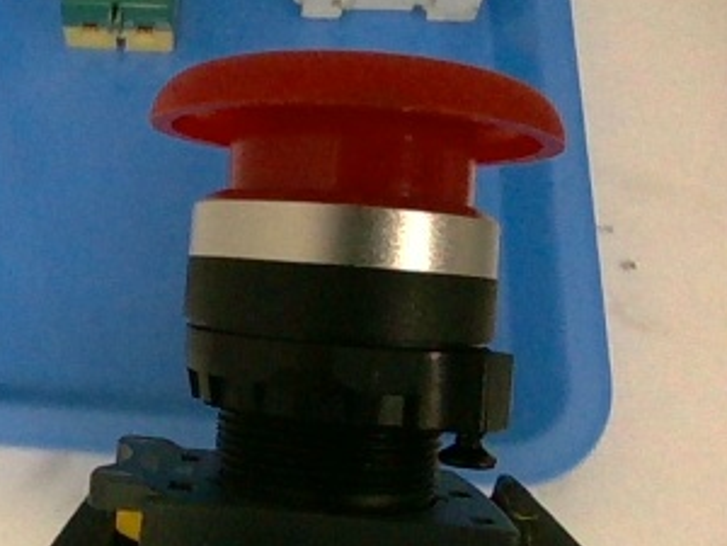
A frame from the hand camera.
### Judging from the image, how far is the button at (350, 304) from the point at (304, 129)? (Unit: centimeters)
1.6 cm.

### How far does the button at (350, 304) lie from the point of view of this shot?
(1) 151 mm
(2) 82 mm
2

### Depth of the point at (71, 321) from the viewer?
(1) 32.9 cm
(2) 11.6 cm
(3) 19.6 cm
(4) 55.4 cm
1

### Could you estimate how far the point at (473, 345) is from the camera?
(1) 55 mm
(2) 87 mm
2

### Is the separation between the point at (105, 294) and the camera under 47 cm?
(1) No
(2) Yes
2

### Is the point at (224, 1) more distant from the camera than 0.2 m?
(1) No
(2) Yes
2

